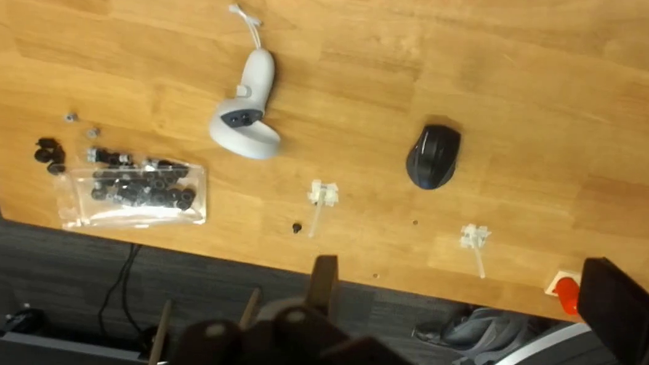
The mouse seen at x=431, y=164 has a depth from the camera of 64 centimetres.
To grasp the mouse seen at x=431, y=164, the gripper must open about 7 centimetres.
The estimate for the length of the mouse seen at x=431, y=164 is 10 centimetres.
